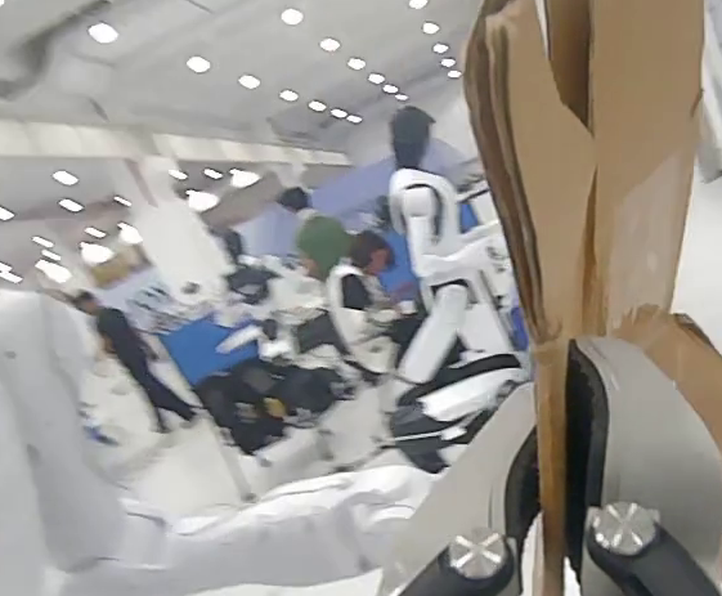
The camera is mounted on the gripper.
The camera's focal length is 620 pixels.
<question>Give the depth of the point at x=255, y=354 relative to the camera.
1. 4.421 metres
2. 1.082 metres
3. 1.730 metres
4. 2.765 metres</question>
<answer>1</answer>
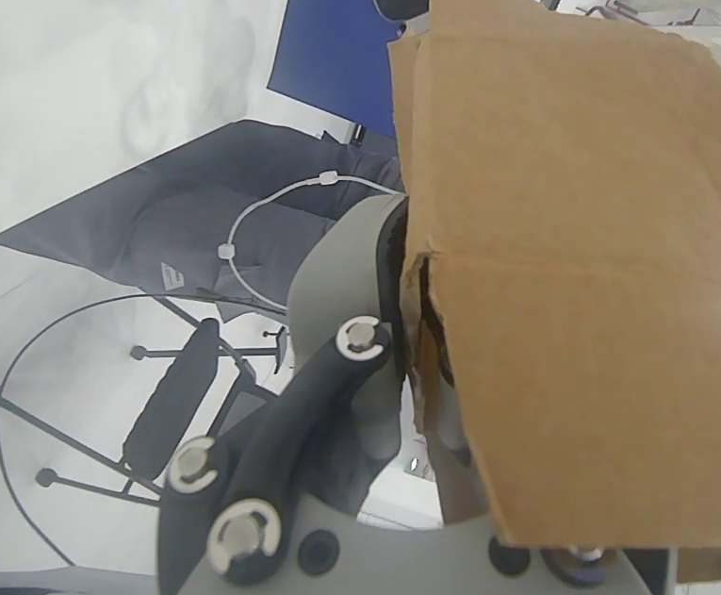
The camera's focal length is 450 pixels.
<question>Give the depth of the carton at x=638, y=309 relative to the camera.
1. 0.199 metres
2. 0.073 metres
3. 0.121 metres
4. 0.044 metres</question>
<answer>2</answer>
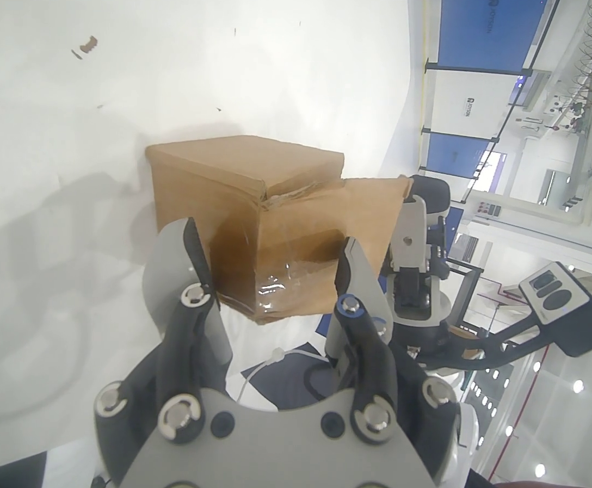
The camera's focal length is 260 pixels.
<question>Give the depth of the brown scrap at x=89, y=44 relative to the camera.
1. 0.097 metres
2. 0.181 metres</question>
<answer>1</answer>
